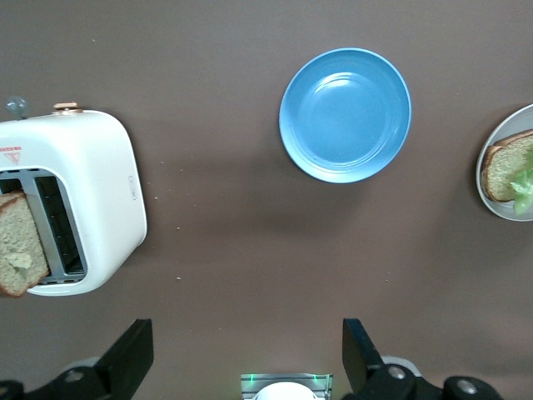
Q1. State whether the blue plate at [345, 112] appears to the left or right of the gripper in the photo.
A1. right

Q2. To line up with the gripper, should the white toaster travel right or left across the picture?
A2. right

